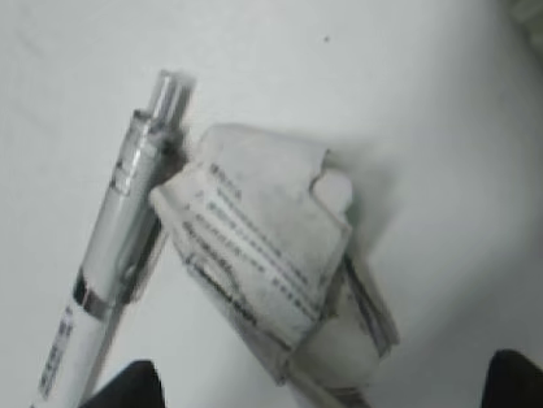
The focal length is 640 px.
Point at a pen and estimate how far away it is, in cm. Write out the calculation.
Position in the image: (126, 241)
Opposite edges: (84, 258), (145, 280)
Size in pixels = sqrt((145 - 84)^2 + (280 - 258)^2) = 65 px
Actual size: about 1.6 cm
Depth = focal length * actual size / size in pixels = 640 * 1.6 / 65 = 15.8 cm
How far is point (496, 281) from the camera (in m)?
0.163
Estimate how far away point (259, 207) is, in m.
0.151
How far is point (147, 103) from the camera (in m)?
0.158
